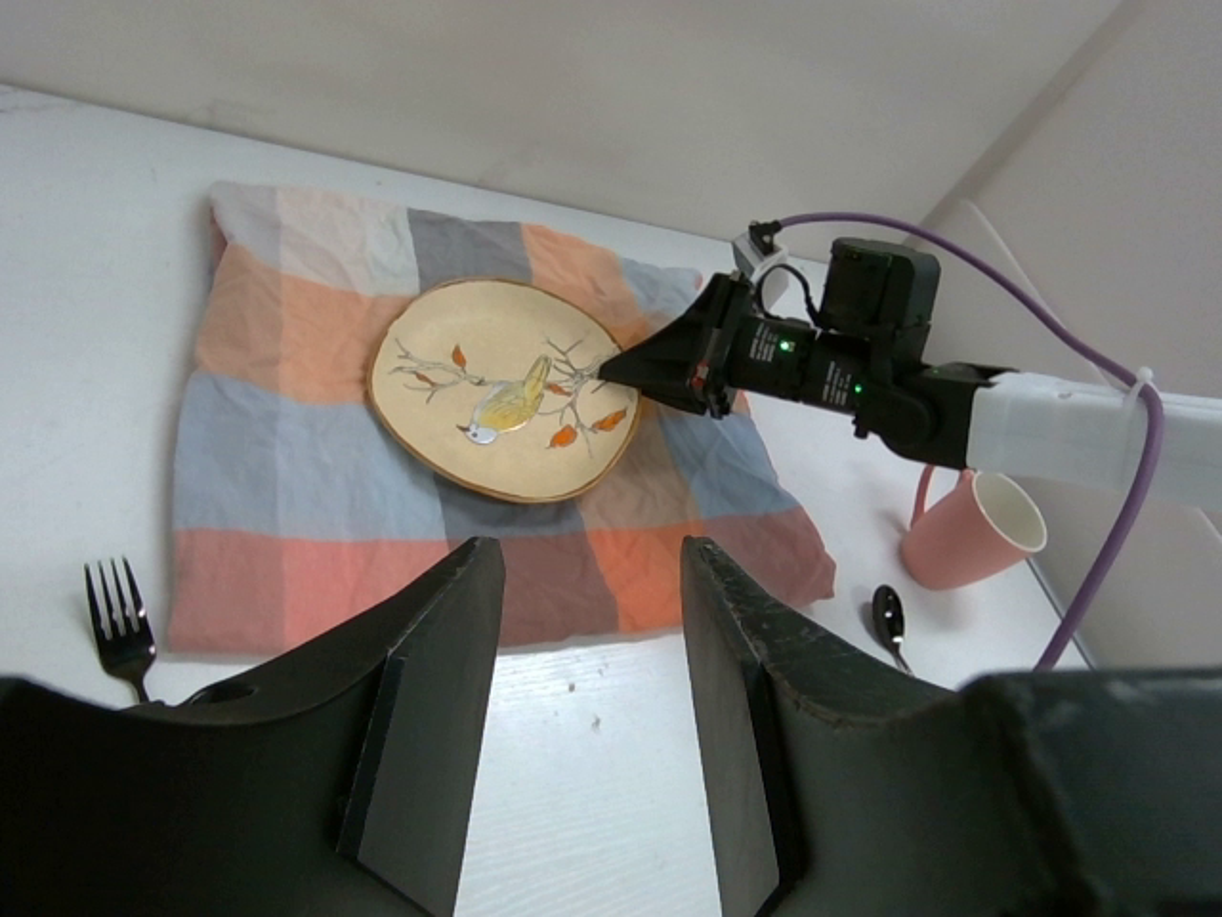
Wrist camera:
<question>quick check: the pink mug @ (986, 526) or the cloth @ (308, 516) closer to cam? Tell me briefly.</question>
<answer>Looks like the cloth.</answer>
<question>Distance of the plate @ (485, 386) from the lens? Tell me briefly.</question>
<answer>Somewhere near 56.3 cm.</answer>
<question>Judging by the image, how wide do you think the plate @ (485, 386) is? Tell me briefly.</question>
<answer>Something like 19.4 cm.</answer>
